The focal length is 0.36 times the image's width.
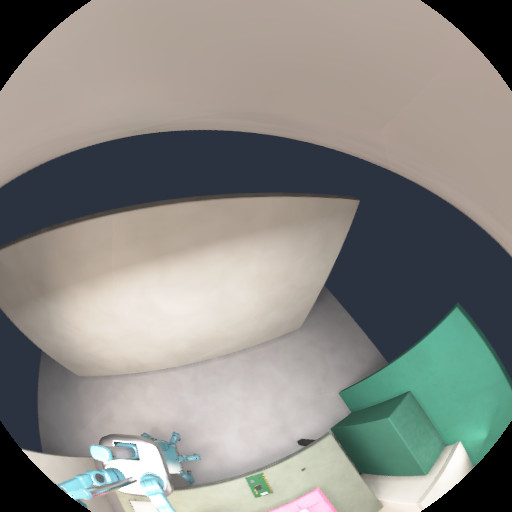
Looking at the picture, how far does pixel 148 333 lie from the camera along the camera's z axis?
4.199 feet

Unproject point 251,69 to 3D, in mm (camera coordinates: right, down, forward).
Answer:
(-1, -41, 25)

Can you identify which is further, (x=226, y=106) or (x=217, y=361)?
(x=217, y=361)

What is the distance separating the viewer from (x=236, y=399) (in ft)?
5.435

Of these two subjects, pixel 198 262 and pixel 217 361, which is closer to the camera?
pixel 198 262

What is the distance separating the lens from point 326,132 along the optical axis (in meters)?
0.135

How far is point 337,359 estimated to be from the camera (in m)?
2.159

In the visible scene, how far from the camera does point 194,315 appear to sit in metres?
1.372

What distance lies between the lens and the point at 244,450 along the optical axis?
45.25 inches

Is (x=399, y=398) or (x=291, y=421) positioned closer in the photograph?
(x=399, y=398)

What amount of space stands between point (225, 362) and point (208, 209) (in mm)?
1951

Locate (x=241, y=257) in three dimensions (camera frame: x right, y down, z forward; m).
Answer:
(-0.095, 0.010, 1.204)

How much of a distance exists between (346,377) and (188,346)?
82.66 inches

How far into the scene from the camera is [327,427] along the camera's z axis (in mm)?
1374

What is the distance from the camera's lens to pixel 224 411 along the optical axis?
4.974ft

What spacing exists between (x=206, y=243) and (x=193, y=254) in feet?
0.339

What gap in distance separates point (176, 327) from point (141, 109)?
1.604 metres

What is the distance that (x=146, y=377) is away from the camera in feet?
5.355

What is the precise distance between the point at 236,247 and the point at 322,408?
2.182 metres

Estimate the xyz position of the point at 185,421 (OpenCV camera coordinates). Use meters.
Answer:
(-0.778, 1.825, 1.327)

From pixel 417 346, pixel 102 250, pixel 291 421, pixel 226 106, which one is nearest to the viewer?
pixel 226 106

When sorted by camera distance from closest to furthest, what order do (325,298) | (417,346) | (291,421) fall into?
(417,346) → (291,421) → (325,298)

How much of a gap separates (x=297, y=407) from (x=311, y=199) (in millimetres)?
2228
